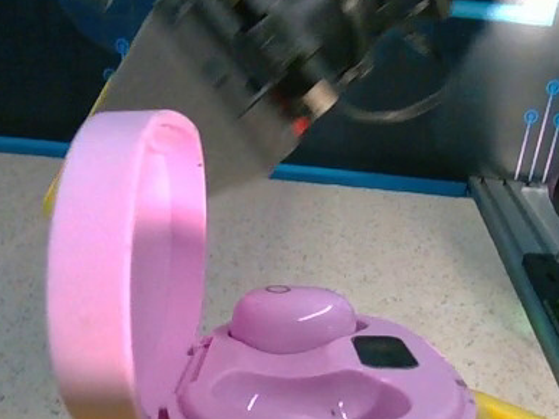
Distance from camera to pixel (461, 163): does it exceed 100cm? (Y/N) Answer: N.
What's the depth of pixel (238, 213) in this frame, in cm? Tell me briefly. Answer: It's roughly 59.4cm from the lens.
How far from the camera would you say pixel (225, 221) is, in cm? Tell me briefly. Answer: That's 57.8cm.
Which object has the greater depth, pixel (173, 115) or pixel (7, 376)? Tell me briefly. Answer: Pixel (7, 376) is farther.
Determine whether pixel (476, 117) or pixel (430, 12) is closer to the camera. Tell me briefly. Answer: Pixel (430, 12) is nearer the lens.
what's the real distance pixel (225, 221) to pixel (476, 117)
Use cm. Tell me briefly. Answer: Around 34.9cm.
